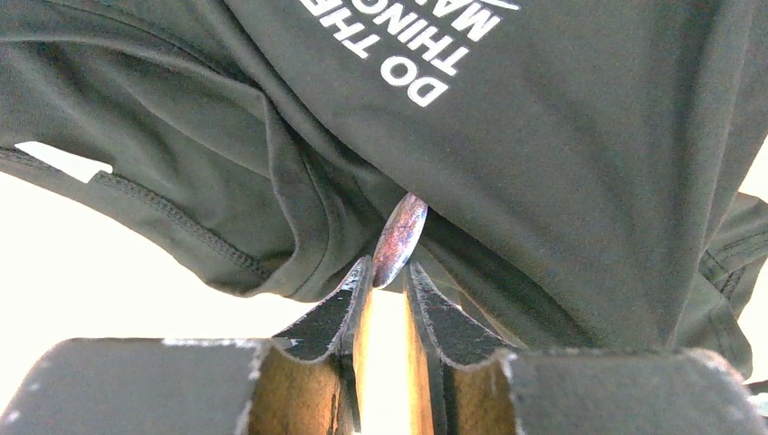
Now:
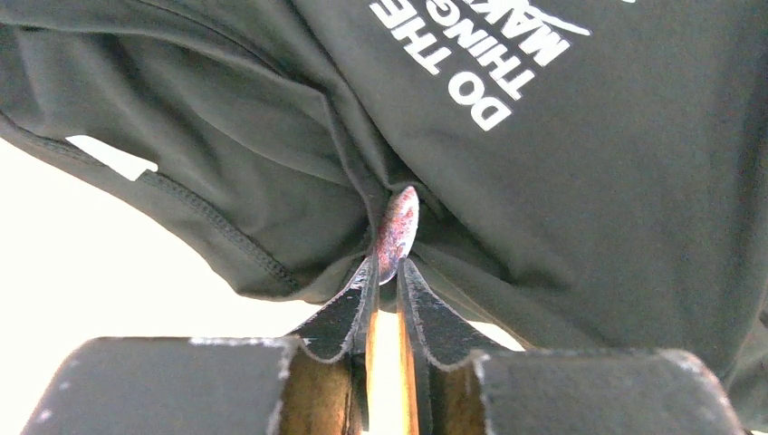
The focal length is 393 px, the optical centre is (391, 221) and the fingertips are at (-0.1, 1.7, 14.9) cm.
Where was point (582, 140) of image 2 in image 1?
[524, 108]
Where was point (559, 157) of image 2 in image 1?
[502, 126]
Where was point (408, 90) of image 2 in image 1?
[339, 72]
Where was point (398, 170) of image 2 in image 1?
[345, 154]
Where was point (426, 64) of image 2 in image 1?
[355, 49]
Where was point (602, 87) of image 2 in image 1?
[536, 57]
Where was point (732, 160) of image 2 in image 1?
[664, 125]
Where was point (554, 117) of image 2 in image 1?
[492, 88]
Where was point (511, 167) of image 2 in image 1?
[455, 139]
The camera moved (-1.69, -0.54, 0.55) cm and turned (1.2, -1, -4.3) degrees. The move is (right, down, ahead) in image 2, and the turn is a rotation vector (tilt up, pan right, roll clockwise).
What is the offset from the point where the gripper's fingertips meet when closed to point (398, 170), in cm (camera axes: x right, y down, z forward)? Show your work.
Match in image 1: (345, 154)
Lens distortion: small
Corrected for the turn = (345, 154) rotated by (-1.2, 1, 4.3) degrees = (357, 160)
Disparity in x = 357 - 398 = -41 px
Pixels from centre = 357 - 391 = -34 px
Depth = (focal length × move right - pixels from centre × move ahead) / disparity = (393 × (-1.69) - (-34) × 0.55) / (-41) = (-664.17 - (-18.7)) / (-41) = -645.47 / (-41) = 15.7 cm
Right of the camera = (x - centre x) × depth / focal length = (398 - 391) × 15.7 / 393 = 0.3 cm
Down from the camera = (y - centre y) × depth / focal length = (170 - 221) × 15.7 / 393 = -2.0 cm
Offset = (right, down, depth) - fingertips = (0.3, -2.0, 15.7) - (-0.1, 1.7, 14.9) = (0.4, -3.7, 0.8) cm
Between the fingers? no
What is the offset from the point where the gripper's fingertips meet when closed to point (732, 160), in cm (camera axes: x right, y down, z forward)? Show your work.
Match in image 1: (664, 125)
Lens distortion: small
Corrected for the turn = (664, 125) rotated by (-1.2, 1, 4.3) degrees = (679, 154)
Disparity in x = 679 - 732 = -53 px
Pixels from centre = 679 - 391 = 288 px
Depth = (focal length × move right - pixels from centre × move ahead) / disparity = (393 × (-1.69) - 288 × 0.55) / (-53) = (-664.17 - 158.4) / (-53) = -822.57 / (-53) = 15.5 cm
Right of the camera ≈ 13.7 cm
Down from the camera ≈ -2.4 cm
Offset = (right, down, depth) - fingertips = (13.7, -2.4, 15.5) - (-0.1, 1.7, 14.9) = (13.8, -4.1, 0.6) cm
Between the fingers? no
